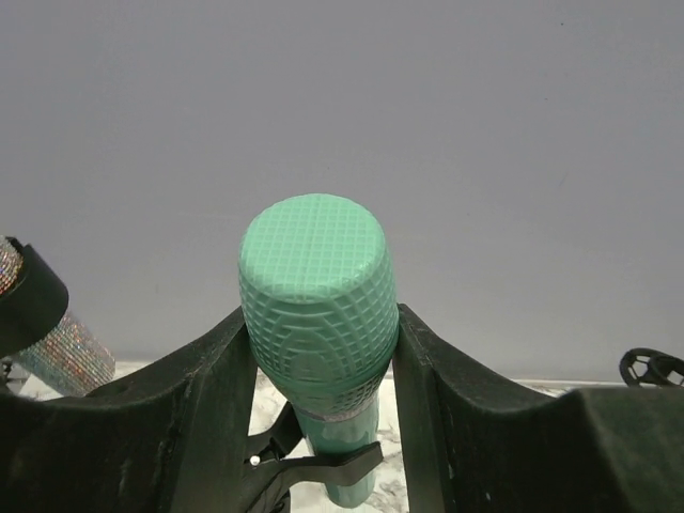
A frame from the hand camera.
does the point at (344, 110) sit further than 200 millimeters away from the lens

yes

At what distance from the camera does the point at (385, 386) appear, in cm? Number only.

59.9

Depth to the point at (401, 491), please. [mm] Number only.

484

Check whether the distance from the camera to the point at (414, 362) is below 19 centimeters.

yes

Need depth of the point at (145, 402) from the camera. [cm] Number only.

6.5

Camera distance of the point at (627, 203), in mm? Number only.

474

